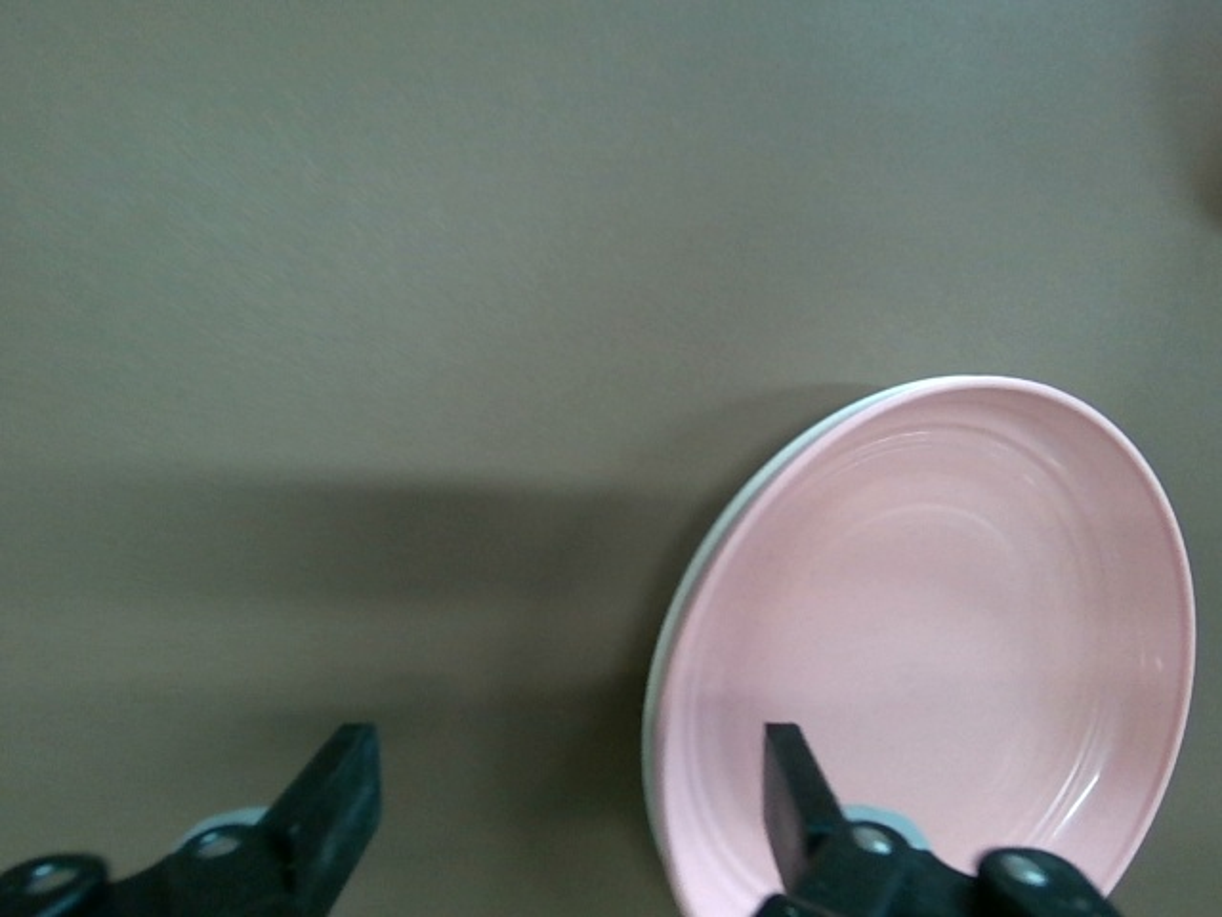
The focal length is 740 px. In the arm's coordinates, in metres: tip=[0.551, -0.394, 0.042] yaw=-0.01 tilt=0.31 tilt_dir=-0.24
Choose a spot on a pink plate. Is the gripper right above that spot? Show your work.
Pink plate: at (944, 587)
Going straight down, the gripper lands at: (528, 657)
Offset right in the image ≈ 0.133 m
Offset up in the image ≈ 0.009 m
Image right, in the arm's axes = (cos(yaw), sin(yaw)) = (cos(-0.01), sin(-0.01)) = (1.000, -0.010)
Image up, in the arm's axes = (-sin(yaw), cos(yaw)) = (0.010, 1.000)
Move = offset right × image right + offset up × image up = 0.133 × (1.000, -0.010) + 0.009 × (0.010, 1.000) = (0.133, 0.008) m
Goal = tip + move = (0.551, -0.394) + (0.133, 0.008) = (0.684, -0.386) m
Distance to move = √(0.133² + 0.008²) = 0.133 m
Lined up (within 0.02 m)? 0.133 ≥ 0.02, so no
